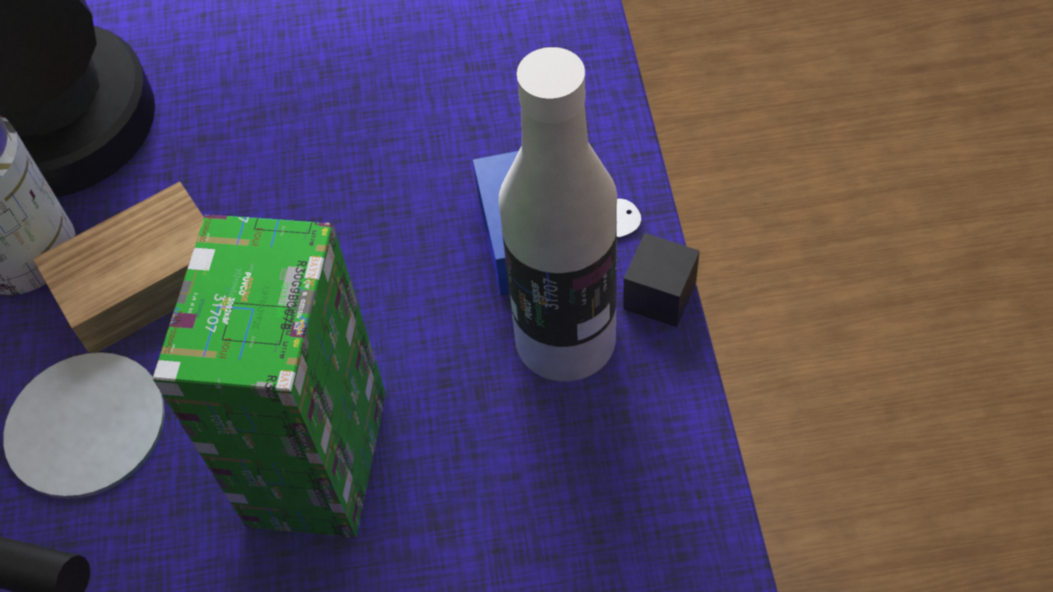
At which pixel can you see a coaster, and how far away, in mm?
[84,425], 740 mm

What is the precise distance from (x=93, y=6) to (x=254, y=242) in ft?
1.40

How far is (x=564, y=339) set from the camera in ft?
2.31

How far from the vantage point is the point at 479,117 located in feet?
2.80

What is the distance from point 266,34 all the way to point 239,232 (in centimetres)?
34.7

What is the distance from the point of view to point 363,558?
69.2 cm

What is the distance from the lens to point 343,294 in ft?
2.07

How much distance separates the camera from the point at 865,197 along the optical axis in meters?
1.95

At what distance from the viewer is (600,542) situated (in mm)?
689

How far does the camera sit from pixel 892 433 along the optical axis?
173.7 cm

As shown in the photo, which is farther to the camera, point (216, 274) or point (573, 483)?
point (573, 483)

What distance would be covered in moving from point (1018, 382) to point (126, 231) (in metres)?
1.36

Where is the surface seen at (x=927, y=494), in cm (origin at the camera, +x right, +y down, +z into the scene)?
(53.1, 26.3, 168.7)

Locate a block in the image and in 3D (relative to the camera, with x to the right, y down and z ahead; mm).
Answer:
(124, 268), at (-241, -17, 763)

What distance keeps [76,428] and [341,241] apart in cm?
19.4

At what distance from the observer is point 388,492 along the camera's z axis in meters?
0.71

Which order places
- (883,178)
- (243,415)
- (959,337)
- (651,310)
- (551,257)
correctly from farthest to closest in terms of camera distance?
(883,178), (959,337), (651,310), (551,257), (243,415)

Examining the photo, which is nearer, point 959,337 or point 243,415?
point 243,415

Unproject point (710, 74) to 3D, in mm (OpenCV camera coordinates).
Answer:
(303, -365, 2100)
